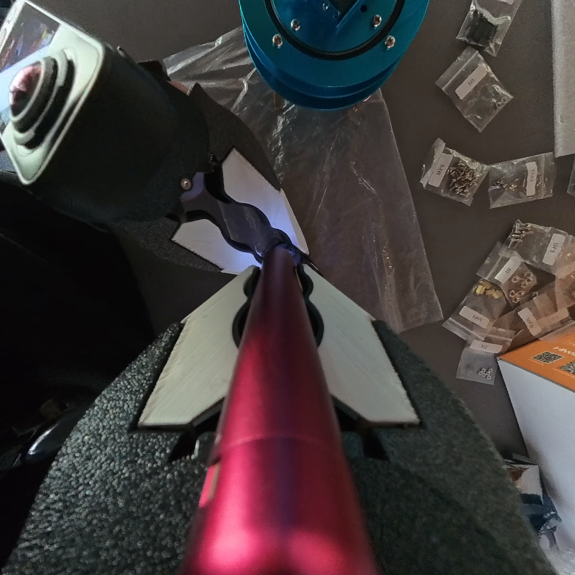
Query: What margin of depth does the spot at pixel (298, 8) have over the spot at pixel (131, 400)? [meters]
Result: It's 0.106 metres farther away.
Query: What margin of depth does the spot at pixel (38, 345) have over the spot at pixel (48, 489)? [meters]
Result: It's 0.129 metres farther away.
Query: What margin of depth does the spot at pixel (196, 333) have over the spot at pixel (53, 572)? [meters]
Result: It's 0.051 metres farther away.
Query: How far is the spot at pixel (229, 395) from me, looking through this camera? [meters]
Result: That's 0.059 metres.
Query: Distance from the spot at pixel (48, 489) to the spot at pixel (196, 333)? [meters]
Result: Looks like 0.048 metres.
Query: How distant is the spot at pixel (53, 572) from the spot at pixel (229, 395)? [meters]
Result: 0.036 metres
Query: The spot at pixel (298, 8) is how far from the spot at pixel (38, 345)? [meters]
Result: About 0.278 metres apart.
